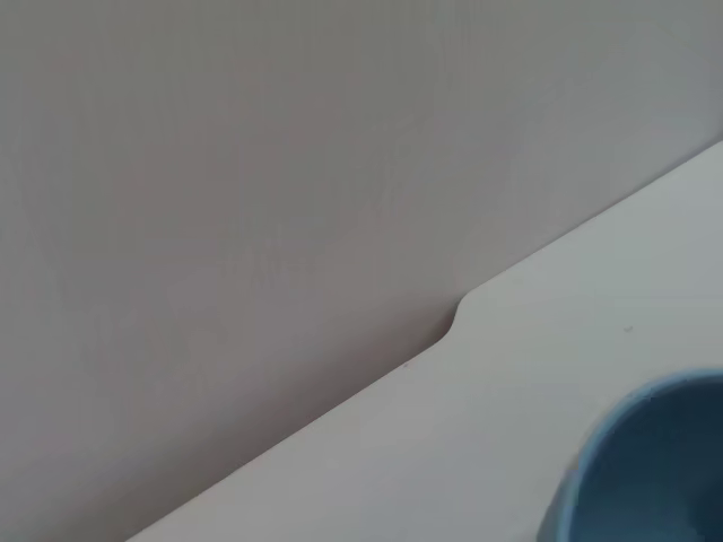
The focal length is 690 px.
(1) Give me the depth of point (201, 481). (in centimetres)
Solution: 38.3
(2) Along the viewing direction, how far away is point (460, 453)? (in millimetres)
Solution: 360
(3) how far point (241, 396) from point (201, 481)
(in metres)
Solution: 0.052
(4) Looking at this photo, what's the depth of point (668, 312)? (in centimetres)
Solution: 44.6
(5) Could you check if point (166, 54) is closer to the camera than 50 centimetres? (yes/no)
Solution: yes
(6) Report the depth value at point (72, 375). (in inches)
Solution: 12.2
